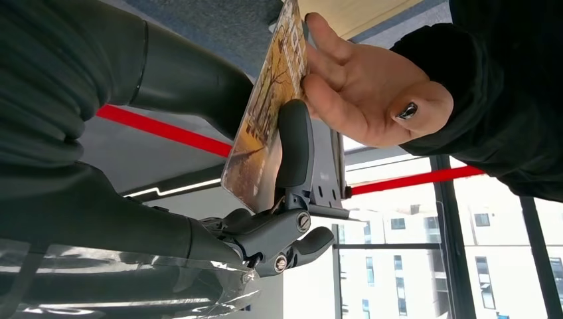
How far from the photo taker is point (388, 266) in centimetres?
365.9

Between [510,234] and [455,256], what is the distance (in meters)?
0.550

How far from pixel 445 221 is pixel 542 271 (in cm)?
87.6

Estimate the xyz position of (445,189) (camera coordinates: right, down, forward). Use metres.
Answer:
(1.919, 0.298, 3.301)

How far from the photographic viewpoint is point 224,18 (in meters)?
1.548

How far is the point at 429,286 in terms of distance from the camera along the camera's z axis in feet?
10.852

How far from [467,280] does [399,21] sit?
2.749 meters

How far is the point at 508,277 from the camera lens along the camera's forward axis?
2.748 metres

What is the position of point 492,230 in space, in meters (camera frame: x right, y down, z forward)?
(2.197, 0.701, 2.937)

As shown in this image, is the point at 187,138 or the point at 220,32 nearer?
the point at 187,138

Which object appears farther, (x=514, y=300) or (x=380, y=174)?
(x=380, y=174)

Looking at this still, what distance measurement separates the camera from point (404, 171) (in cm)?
380.5

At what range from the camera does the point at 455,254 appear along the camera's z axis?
3.048 metres

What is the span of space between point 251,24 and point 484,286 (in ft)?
10.613

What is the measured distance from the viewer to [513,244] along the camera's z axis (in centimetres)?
279.7

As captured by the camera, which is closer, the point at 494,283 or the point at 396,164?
the point at 494,283

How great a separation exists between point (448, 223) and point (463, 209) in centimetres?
22.9

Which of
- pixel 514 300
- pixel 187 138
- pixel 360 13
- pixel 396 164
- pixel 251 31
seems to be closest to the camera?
pixel 360 13

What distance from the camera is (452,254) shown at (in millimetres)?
3056

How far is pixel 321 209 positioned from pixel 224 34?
46.60 inches

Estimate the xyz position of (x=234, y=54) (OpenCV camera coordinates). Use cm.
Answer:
(-29.8, -70.3, 184.7)

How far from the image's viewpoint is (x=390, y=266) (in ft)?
11.967

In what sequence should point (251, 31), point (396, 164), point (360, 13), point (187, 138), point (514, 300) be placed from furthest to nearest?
point (396, 164), point (514, 300), point (251, 31), point (187, 138), point (360, 13)
